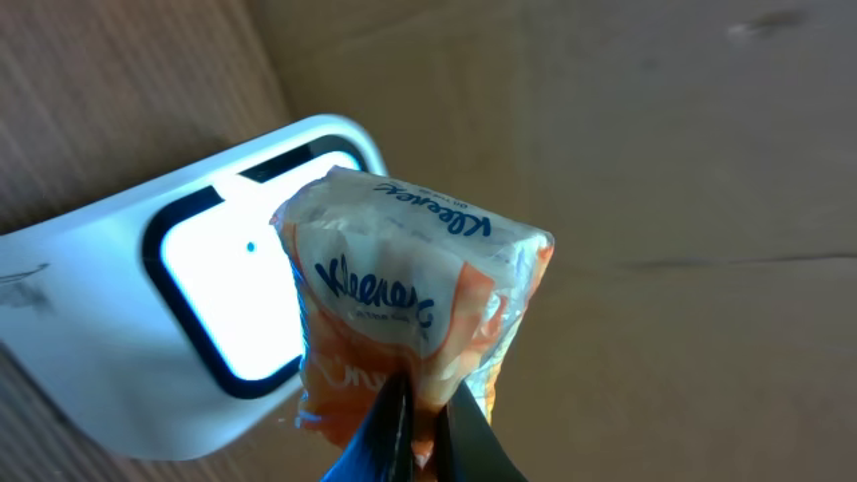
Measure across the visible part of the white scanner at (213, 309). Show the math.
Actual size ≈ 8.7 cm
Opposite edges: (163, 177), (257, 422)
Apparent size = sqrt((257 - 163)^2 + (422 - 177)^2) = 262 px
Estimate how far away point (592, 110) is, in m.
0.195
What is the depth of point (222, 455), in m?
0.204
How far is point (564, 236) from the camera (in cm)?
23.0
